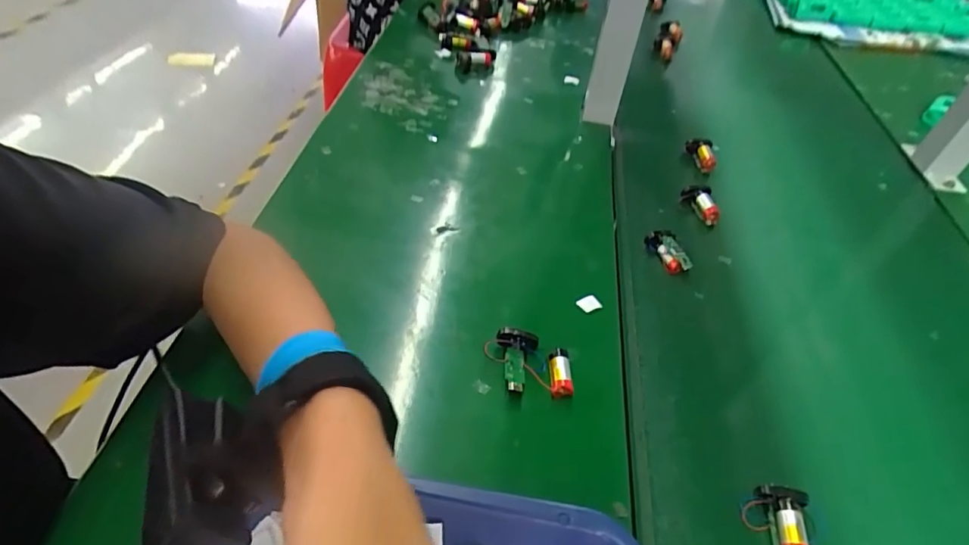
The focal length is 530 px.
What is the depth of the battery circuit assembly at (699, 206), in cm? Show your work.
Endpoints: (683, 189), (717, 222)
Physical size: about 5.3 cm
Size in the image = sqrt((717 - 683)^2 + (222 - 189)^2) = 47 px
Distance = focal length * physical size / size in the image = 530 * 5.3 / 47 = 59.8 cm
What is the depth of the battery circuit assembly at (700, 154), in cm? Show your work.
Endpoints: (702, 138), (702, 173)
Physical size: about 4.3 cm
Size in the image = 173 - 138 = 35 px
Distance = focal length * physical size / size in the image = 530 * 4.3 / 35 = 65.1 cm
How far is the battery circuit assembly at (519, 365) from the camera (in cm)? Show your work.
Endpoints: (484, 354), (568, 354)
Physical size: about 6.4 cm
Size in the image = 568 - 484 = 84 px
Distance = focal length * physical size / size in the image = 530 * 6.4 / 84 = 40.4 cm
